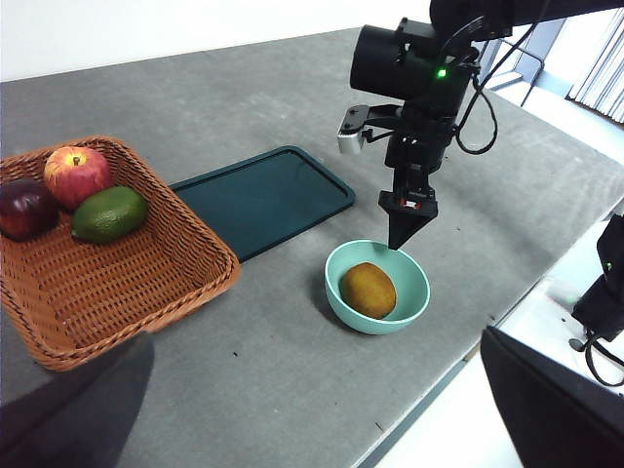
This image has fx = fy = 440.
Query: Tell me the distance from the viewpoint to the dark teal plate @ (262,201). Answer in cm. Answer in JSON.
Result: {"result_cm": 62.7}
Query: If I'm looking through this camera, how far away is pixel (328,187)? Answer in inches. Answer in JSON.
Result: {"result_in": 26.7}
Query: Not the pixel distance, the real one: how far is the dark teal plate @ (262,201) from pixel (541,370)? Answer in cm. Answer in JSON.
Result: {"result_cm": 55.3}
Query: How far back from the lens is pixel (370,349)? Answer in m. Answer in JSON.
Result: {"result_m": 0.489}
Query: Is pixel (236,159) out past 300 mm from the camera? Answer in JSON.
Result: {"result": true}
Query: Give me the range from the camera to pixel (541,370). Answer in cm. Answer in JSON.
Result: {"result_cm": 9.5}
